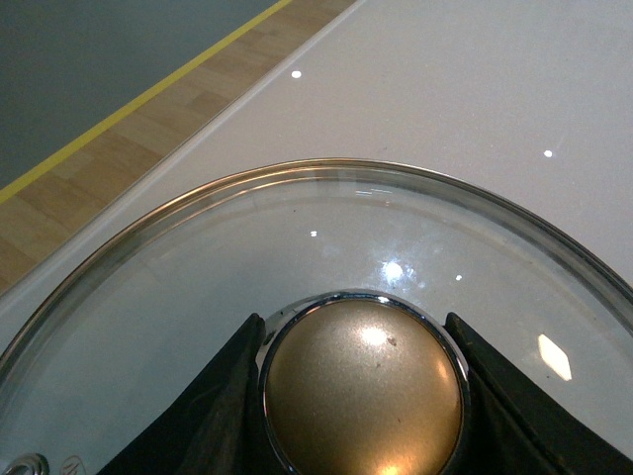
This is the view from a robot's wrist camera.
* **pixel 616,346 depth value:** 5.9 in.
* **pixel 370,176–pixel 335,301 distance:** 4.5 in.
* **range to pixel 335,301:** 3.4 in.
* **distance from camera to pixel 629,153:** 8.8 in.
* **d(pixel 397,41, pixel 629,153):** 6.8 in.
